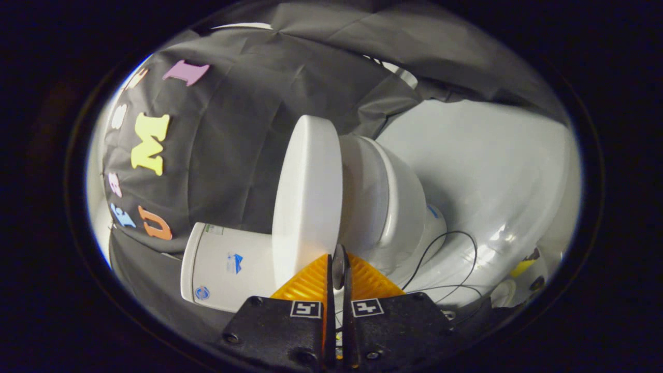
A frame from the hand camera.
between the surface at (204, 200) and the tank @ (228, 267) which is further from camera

surface at (204, 200)

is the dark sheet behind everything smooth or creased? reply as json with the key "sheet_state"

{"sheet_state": "creased"}

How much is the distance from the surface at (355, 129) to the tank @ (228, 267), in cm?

108.2

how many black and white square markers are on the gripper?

two markers

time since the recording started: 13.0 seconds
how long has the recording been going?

it's been going for 13.0 seconds.

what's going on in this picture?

a fisheye view of a gripper in front of a white toilet, with colorful letters stuck on a dark sheet in the background.

